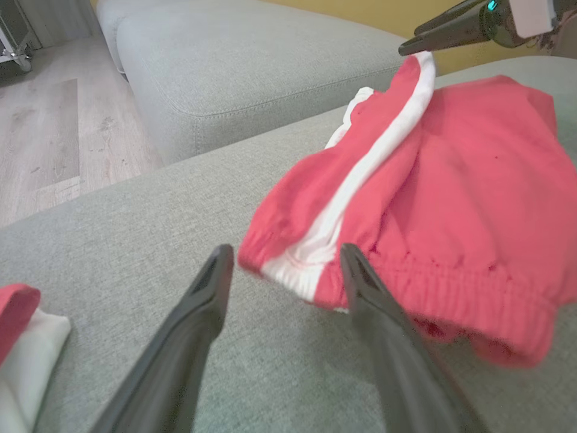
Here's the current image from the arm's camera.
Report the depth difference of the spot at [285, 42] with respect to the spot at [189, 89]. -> It's 0.091 m deeper.
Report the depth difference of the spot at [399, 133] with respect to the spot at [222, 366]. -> It's 0.055 m deeper.
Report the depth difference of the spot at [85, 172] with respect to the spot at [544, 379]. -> It's 0.845 m deeper.
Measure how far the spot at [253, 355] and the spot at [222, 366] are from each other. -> It's about 0.014 m.
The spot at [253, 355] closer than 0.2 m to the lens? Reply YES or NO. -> YES
